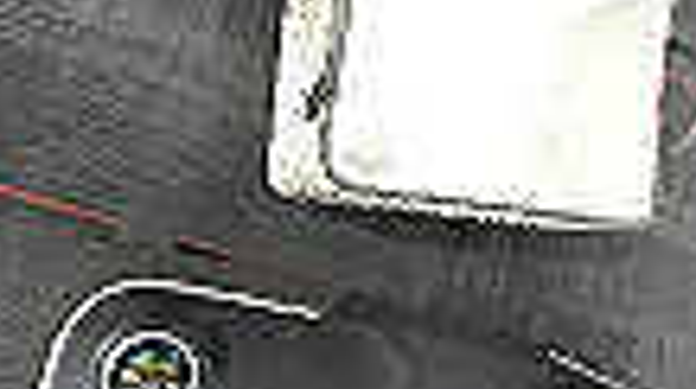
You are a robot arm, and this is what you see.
The basket at (494, 73) appears at a camera distance of 74.4 cm.
The distance between the camera and the spot at pixel (520, 322) comes out to 76.5 cm.
The depth at the spot at pixel (654, 66) is 63.7 cm.
Relative to the camera, the spot at pixel (290, 111) sits at a depth of 59.2 cm.
The camera is separated from the spot at pixel (86, 111) by 58.4 cm.
Looking through the camera, the spot at pixel (15, 79) is about 56.3 cm away.
The camera is separated from the spot at pixel (194, 341) by 34.7 cm.
